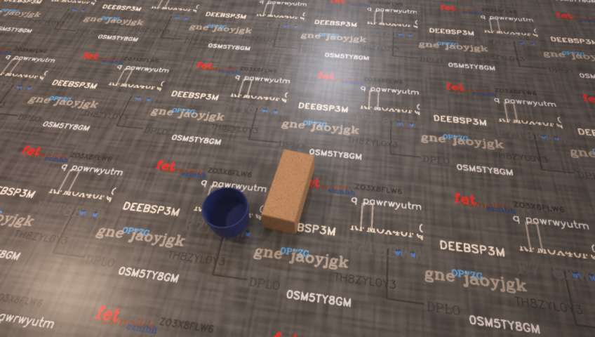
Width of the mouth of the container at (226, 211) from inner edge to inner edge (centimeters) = 4.1
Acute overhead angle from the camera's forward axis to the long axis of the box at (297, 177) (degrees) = 17
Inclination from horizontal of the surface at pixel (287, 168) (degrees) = 0
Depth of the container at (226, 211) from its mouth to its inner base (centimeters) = 2.2
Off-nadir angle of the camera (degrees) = 34
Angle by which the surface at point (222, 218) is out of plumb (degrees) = 90
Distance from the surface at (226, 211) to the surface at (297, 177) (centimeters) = 7.8
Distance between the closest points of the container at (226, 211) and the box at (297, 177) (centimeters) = 1.4
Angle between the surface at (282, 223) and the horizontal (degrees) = 90
